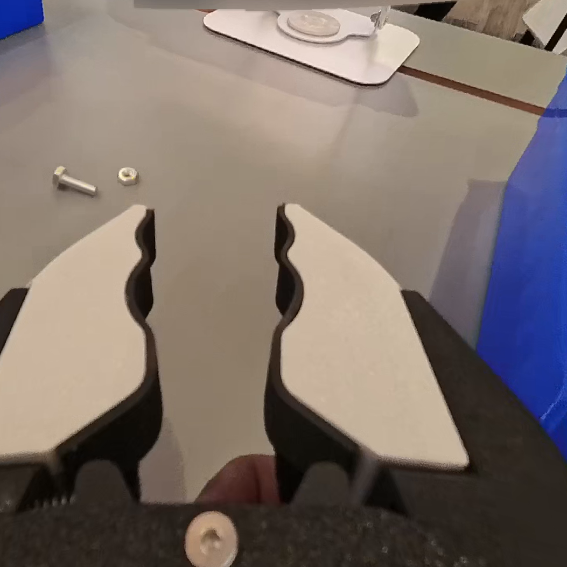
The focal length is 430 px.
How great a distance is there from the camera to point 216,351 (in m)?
0.235

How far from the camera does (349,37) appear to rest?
49.7 centimetres

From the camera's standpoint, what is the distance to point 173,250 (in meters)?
0.269

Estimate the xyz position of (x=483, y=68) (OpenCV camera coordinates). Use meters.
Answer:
(0.215, -0.243, 0.504)

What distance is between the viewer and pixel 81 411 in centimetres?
6.6

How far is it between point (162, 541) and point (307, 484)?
2.1 cm

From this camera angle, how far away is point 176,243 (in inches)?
10.71

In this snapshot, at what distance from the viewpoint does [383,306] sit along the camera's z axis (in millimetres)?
93

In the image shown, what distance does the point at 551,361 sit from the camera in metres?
0.159

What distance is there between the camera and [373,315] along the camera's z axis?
9.1 cm

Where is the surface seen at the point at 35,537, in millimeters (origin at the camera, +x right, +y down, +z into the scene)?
(-29, 29, 48)

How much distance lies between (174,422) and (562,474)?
0.561 ft

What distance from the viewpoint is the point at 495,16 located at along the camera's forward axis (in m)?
2.664

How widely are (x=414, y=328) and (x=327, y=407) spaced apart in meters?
0.027

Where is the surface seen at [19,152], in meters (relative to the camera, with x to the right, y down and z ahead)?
(-0.203, -0.100, 0.293)
